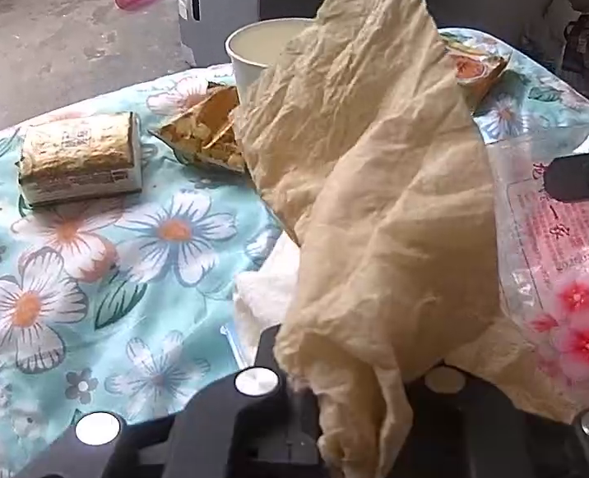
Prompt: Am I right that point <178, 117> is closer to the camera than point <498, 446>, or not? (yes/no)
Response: No.

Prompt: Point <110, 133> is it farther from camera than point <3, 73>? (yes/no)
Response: No.

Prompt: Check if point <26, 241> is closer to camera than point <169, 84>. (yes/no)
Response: Yes.

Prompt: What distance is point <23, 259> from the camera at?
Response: About 25.2 centimetres from the camera.

